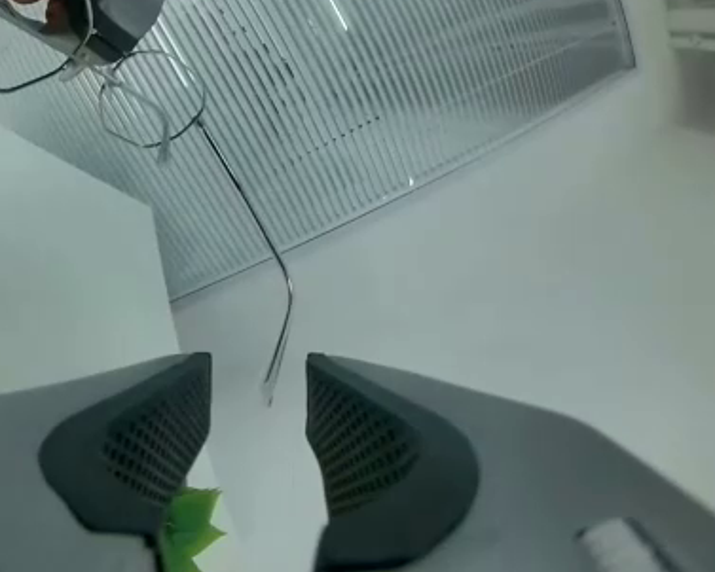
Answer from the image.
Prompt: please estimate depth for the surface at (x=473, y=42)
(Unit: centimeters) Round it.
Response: 54 cm

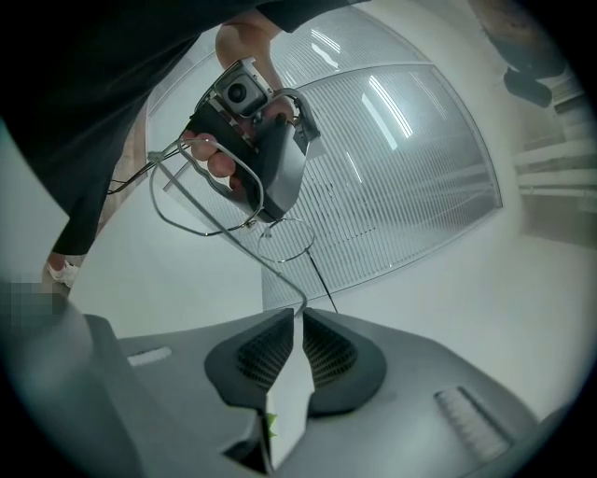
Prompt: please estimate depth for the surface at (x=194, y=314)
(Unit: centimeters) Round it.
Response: 32 cm

